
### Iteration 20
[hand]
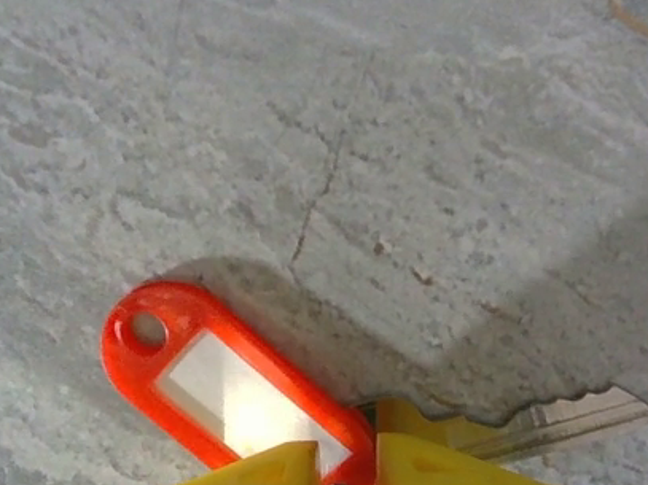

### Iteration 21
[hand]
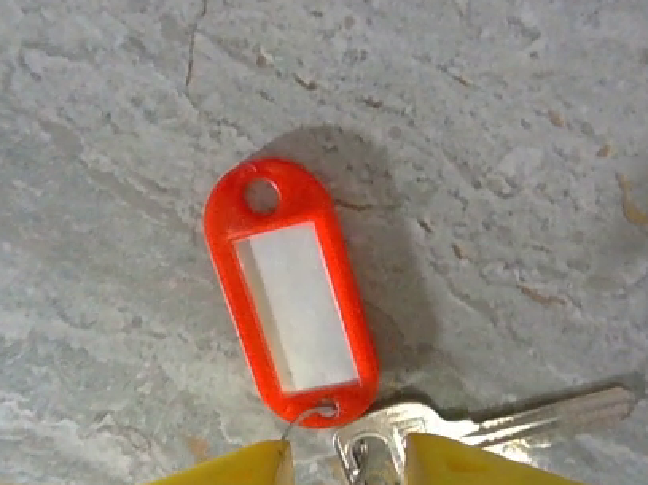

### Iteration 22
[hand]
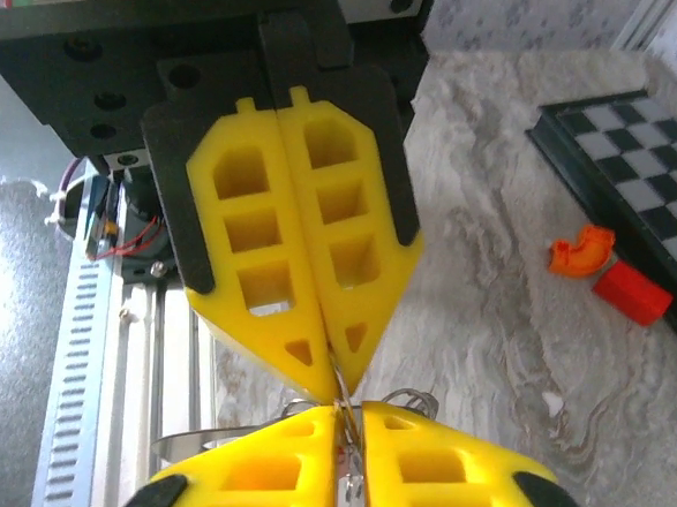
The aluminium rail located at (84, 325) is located 38 cm from the end effector's fingertips.
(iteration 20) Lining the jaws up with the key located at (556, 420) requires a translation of 3 cm to the right and 1 cm up.
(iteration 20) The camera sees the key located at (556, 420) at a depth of 10 cm.
